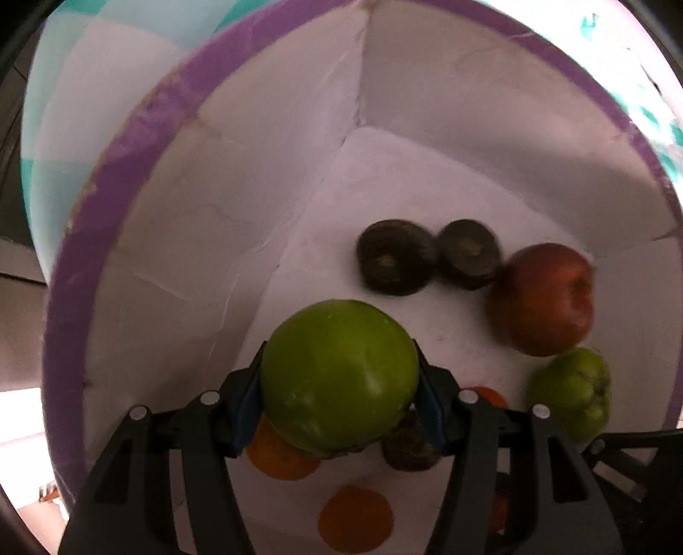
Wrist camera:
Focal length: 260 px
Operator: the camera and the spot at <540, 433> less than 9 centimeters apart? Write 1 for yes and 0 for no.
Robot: 1
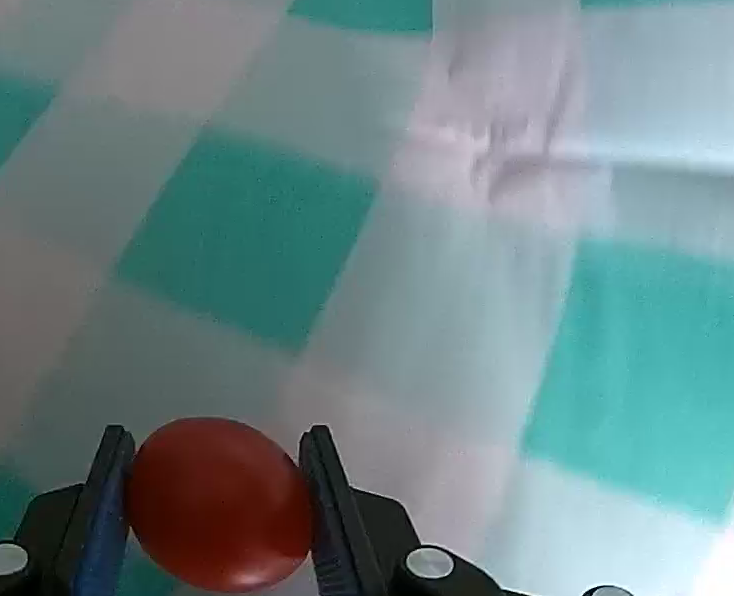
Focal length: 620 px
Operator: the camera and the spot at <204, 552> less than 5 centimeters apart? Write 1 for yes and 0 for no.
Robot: 0
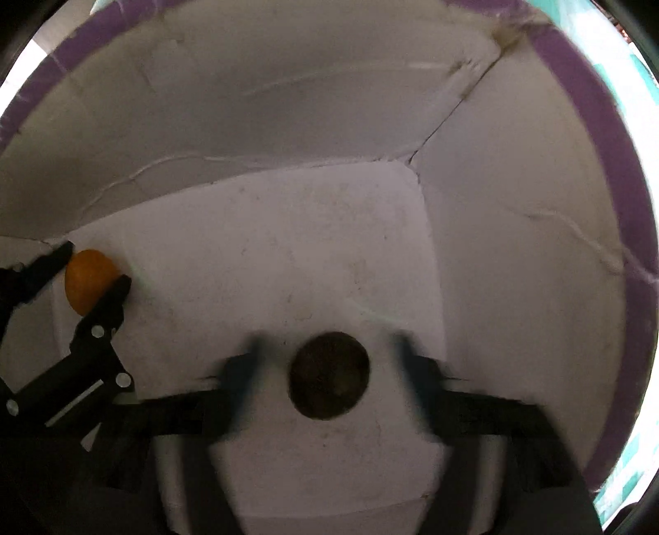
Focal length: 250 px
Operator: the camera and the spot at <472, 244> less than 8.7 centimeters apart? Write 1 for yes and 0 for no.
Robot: 0
